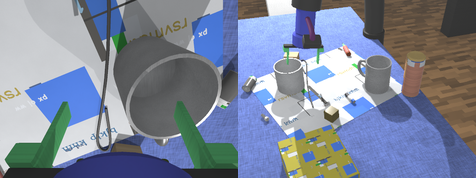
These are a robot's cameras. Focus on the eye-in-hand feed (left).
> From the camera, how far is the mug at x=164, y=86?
About 204 mm
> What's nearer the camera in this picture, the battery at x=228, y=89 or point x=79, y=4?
Point x=79, y=4
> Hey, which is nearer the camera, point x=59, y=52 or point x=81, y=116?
Point x=59, y=52
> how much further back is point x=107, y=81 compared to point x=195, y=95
About 35 mm
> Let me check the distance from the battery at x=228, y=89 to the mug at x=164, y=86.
About 86 mm
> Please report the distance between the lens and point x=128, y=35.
About 170 mm
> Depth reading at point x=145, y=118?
About 163 mm
